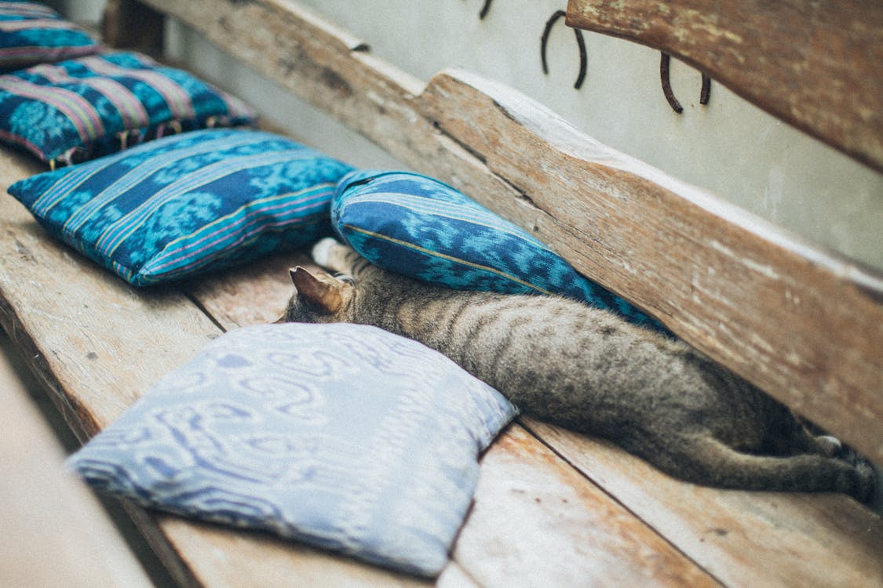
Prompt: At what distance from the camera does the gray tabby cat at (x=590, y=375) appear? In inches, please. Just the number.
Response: 38.1

